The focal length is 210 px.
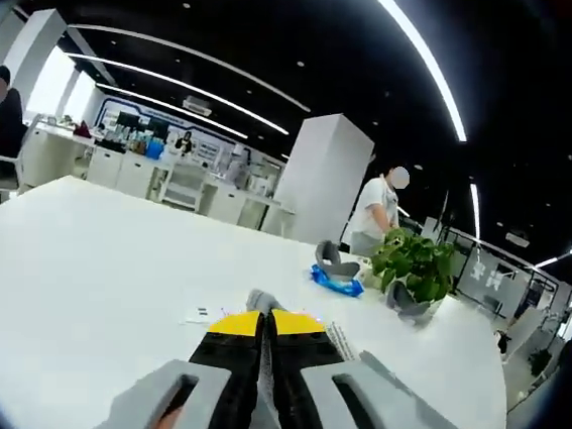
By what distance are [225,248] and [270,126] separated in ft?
17.74

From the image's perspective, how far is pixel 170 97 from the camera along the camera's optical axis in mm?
4799

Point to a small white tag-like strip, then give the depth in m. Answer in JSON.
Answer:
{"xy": [200, 314], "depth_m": 0.273}

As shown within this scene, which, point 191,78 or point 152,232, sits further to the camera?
point 191,78

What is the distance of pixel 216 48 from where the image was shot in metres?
2.62

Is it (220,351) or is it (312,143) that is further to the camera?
(312,143)

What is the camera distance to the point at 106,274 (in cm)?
23.1

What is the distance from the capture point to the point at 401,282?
25.45 inches

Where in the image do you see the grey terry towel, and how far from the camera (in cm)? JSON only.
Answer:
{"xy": [261, 302], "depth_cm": 12.2}

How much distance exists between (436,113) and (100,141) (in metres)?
4.40

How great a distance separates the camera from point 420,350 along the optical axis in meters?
0.36

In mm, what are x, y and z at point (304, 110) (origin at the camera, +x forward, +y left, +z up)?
(4146, -403, 2190)

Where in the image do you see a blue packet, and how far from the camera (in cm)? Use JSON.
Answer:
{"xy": [338, 281], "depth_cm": 61.2}

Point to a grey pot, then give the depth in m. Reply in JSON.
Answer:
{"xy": [404, 300], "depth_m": 0.637}

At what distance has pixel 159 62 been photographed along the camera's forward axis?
318.1 centimetres

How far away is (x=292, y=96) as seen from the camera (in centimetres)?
365.1

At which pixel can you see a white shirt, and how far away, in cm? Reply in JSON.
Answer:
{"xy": [370, 196], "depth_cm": 148.6}

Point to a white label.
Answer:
(344, 341)

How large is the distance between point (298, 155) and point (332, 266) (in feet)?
11.62

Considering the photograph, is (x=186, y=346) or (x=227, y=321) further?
(x=186, y=346)

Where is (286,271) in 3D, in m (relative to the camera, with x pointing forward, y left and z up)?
(0.623, -0.001, -0.168)

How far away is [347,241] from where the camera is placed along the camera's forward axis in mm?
1627

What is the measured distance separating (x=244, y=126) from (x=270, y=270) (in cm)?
581.6
